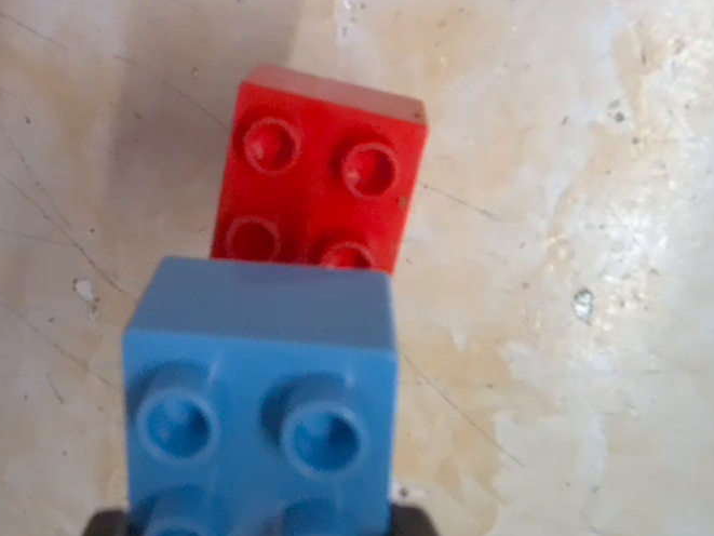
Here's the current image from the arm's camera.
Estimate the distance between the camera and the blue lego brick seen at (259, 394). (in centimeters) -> 8.2 centimetres.
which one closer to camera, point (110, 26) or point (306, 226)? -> Point (306, 226).
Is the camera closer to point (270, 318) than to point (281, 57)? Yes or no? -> Yes.
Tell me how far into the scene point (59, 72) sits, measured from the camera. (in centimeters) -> 19.1 centimetres.
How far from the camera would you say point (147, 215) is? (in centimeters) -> 20.7 centimetres.
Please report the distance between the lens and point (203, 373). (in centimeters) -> 8.1 centimetres.
